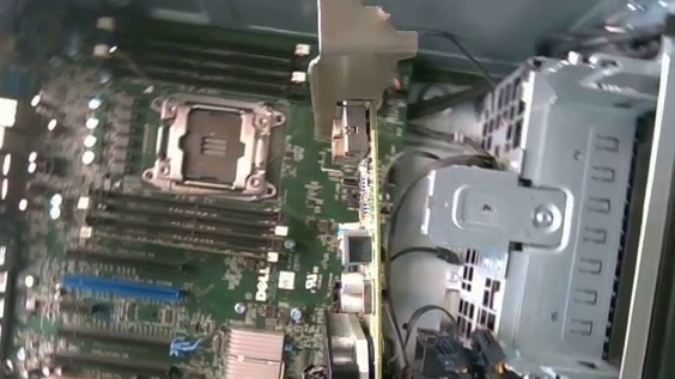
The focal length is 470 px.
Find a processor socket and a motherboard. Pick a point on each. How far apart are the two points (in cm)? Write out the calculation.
Processor socket: at (212, 139), depth: about 36.0 cm
Motherboard: at (184, 208), depth: about 36.1 cm
Offset across the image: about 5.7 cm
Depth offset = 36.1 - 36.0 = 0.1 cm
Total distance = sqrt(offset across the image^2 + depth offset^2) = sqrt(5.7^2 + 0.1^2) = 5.7 cm
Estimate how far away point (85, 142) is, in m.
0.359
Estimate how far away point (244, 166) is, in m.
0.358
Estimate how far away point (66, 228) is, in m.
0.363
